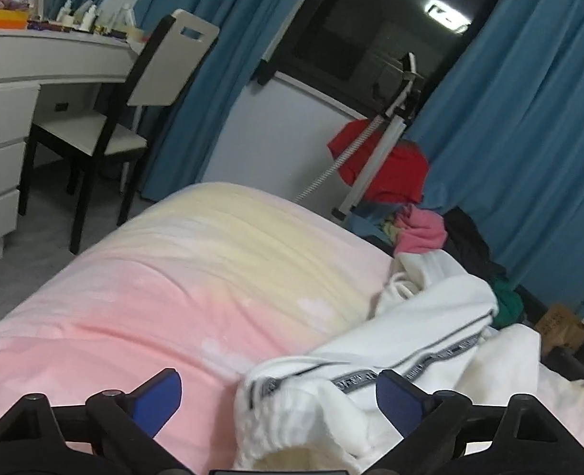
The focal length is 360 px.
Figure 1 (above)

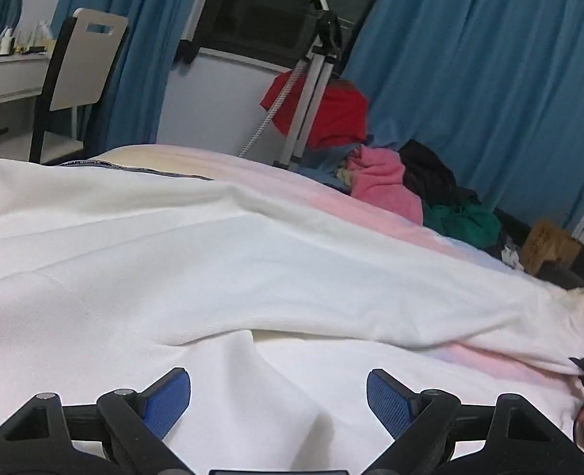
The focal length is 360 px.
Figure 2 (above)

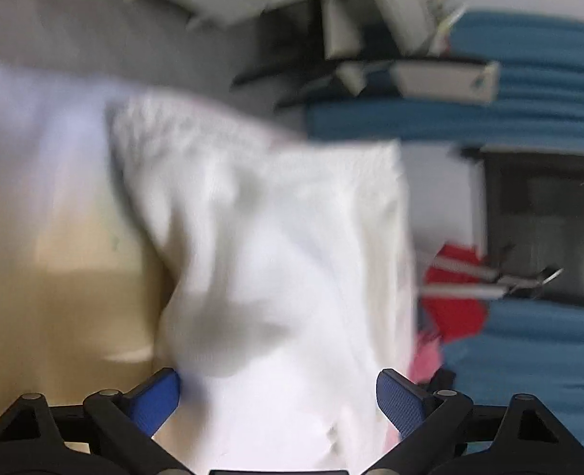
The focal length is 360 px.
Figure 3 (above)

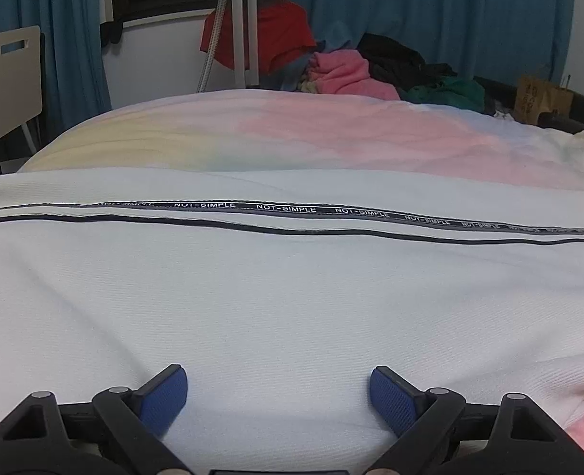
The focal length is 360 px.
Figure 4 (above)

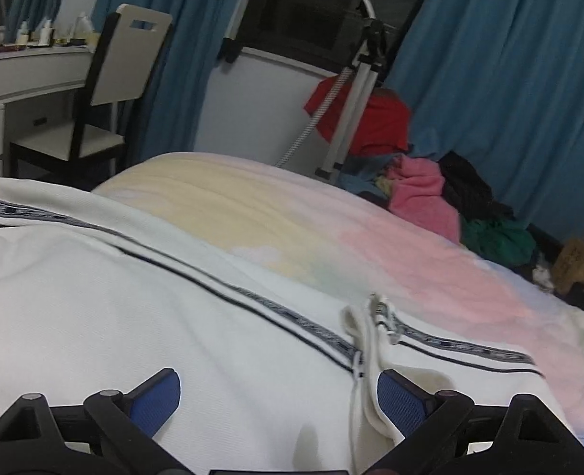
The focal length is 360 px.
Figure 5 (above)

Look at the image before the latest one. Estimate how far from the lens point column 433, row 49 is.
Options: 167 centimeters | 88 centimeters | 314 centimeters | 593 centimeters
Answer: 167 centimeters
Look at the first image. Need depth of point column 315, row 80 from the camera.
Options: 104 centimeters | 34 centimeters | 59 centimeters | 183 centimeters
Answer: 183 centimeters
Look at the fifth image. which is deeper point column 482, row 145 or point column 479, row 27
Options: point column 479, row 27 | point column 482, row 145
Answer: point column 482, row 145
